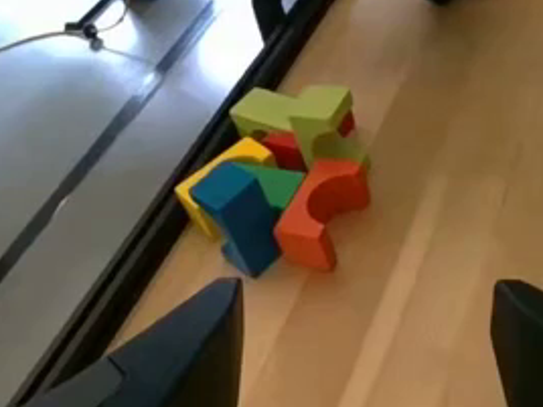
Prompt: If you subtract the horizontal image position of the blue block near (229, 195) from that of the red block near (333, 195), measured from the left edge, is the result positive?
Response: yes

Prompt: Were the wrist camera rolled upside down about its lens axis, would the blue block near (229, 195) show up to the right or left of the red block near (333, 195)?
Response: right

